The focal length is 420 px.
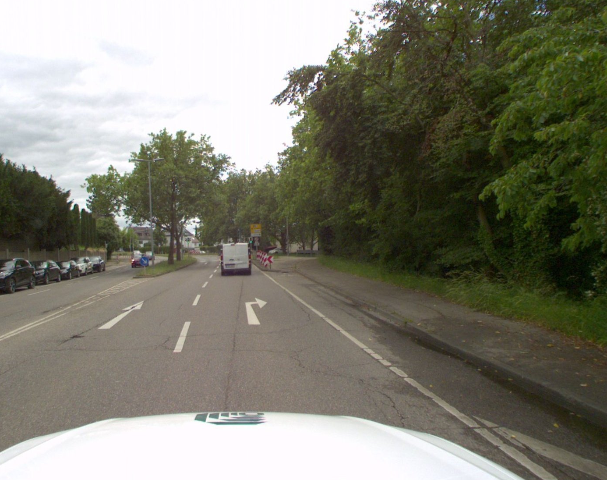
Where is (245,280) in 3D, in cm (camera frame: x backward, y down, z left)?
(-2029, 195, 294)

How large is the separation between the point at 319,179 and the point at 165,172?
15826 millimetres

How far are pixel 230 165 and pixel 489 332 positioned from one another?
121ft

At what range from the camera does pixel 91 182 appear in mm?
36856

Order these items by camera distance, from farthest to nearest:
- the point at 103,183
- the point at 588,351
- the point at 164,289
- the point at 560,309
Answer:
the point at 103,183 > the point at 164,289 > the point at 560,309 > the point at 588,351

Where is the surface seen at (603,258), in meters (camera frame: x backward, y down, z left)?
(-7.43, 0.30, -4.38)

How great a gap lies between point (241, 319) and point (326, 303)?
11.7 ft

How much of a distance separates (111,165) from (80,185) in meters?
3.47

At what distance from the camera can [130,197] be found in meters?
36.6

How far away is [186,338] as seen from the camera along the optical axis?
7.25 metres

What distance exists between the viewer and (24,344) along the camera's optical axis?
659 cm

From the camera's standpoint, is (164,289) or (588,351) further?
(164,289)

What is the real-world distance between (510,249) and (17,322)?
1223cm

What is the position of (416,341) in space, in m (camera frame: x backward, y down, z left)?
(-7.63, 1.69, -1.80)

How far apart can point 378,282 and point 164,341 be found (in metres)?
10.8

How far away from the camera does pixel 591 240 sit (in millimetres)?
8022

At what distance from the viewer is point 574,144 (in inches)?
259

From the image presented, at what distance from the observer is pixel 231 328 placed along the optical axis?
8.30 m

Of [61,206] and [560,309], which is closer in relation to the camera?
[560,309]

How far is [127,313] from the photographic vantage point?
10.2 metres

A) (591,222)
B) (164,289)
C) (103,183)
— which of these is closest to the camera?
(591,222)

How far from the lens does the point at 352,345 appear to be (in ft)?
23.3

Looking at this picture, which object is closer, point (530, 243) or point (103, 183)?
point (530, 243)
